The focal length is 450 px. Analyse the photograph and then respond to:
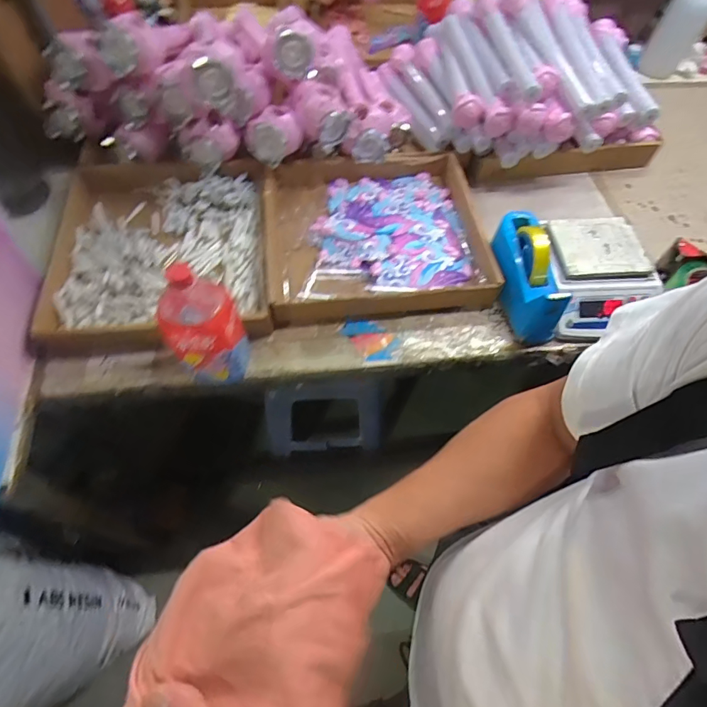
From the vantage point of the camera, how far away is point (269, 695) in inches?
10.18

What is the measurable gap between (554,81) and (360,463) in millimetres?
1049

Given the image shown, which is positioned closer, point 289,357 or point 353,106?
point 289,357

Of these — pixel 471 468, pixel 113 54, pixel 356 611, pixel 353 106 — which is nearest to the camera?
pixel 356 611

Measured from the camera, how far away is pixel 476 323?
0.748 metres

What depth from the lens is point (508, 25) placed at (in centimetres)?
84.5

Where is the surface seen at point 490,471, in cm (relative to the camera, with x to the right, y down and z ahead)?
(11.8, 10.1, 38.5)

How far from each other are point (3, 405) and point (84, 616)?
0.559 m

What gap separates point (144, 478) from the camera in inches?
40.65

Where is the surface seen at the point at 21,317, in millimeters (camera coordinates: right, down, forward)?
(-502, -54, 675)

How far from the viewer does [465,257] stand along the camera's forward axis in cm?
80.4

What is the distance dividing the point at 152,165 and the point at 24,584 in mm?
788

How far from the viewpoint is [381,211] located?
0.856 meters

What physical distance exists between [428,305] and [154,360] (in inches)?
17.64

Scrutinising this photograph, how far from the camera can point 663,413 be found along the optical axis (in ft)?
0.765

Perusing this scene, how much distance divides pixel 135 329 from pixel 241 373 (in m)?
0.173

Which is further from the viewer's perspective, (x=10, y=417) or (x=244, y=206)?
(x=244, y=206)

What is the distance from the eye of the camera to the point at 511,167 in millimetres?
897

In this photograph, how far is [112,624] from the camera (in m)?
1.006

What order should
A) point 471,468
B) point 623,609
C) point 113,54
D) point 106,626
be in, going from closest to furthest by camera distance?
point 623,609
point 471,468
point 113,54
point 106,626

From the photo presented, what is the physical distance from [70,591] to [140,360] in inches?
21.87

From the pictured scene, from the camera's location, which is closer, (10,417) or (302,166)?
(10,417)

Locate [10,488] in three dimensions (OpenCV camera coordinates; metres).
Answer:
(-0.456, 0.179, 0.594)
